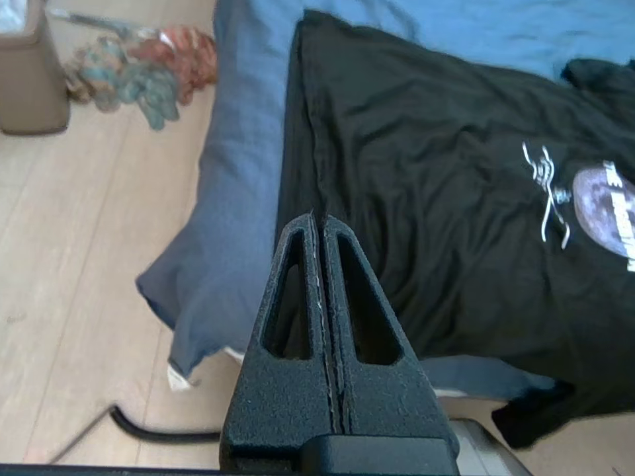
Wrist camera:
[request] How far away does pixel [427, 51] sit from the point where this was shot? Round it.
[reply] 64 cm
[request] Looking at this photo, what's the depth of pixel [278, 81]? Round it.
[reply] 55 cm
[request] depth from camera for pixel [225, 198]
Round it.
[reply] 47 cm
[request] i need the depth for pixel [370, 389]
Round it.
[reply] 8 cm
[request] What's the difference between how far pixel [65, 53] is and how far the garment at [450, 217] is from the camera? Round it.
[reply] 79 cm
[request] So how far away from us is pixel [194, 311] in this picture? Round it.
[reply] 48 cm
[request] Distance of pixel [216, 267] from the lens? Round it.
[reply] 45 cm
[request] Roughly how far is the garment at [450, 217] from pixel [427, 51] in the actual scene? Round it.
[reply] 28 cm
